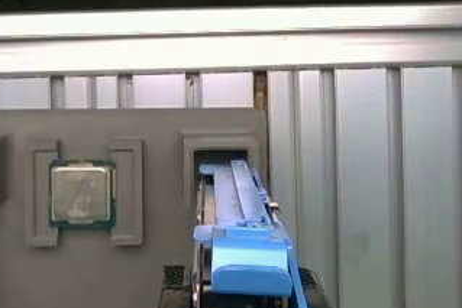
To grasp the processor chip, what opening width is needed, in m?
0.034 meters
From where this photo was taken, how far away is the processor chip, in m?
0.316 meters
